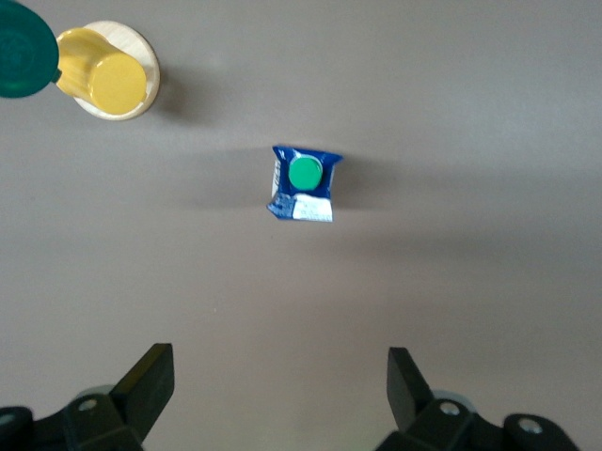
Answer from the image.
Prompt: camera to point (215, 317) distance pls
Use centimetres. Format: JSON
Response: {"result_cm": 60.0}

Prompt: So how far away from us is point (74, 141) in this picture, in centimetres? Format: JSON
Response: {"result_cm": 53.7}

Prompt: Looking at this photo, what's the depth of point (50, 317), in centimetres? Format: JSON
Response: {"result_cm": 59.9}

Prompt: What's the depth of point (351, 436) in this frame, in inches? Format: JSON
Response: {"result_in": 25.6}

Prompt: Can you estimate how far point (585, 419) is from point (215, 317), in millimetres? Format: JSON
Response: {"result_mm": 674}

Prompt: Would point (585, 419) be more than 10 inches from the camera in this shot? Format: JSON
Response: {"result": true}

